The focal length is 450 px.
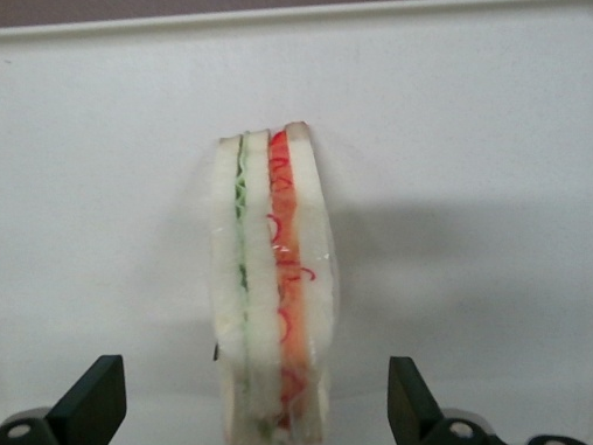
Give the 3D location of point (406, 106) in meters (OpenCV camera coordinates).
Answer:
(0.057, -0.060, 0.233)

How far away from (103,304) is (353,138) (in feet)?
0.541

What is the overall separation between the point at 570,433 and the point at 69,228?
31.0cm

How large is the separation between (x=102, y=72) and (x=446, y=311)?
0.223 metres

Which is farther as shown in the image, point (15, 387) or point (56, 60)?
point (15, 387)

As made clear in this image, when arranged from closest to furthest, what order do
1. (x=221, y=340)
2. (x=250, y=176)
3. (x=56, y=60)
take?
1. (x=221, y=340)
2. (x=250, y=176)
3. (x=56, y=60)

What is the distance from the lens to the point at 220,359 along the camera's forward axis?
0.165m

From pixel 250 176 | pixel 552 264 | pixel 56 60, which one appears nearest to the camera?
pixel 250 176

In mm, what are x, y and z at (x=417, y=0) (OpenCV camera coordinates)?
(60, -110, 222)

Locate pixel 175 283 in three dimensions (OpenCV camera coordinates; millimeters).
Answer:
(-67, 33, 250)

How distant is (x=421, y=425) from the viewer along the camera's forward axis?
0.374 ft

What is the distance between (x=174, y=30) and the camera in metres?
0.226

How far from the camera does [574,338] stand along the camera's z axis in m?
0.256

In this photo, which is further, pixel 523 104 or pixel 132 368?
pixel 132 368

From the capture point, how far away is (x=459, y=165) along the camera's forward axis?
0.781 feet

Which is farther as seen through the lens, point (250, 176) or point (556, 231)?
point (556, 231)

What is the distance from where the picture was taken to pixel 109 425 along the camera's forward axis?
0.450ft

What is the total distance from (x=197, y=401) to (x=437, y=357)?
140 millimetres

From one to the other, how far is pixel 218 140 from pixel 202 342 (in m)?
0.113

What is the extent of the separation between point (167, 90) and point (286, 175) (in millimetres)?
83

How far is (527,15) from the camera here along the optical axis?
22.4cm

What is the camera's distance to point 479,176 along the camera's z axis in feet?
0.785

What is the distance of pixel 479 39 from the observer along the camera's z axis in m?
0.226
